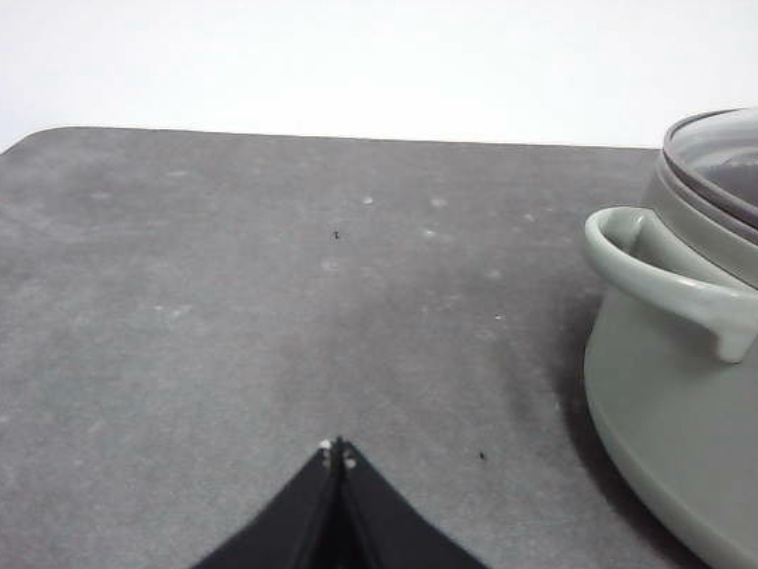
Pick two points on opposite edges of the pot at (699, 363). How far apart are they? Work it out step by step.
Real span ≈ 17.9 cm
Opposite edges: (680, 122), (680, 540)
Span in pixels = 540 - 122 = 418 px
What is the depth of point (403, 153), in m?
0.692
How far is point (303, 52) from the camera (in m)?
0.680
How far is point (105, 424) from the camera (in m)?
0.315
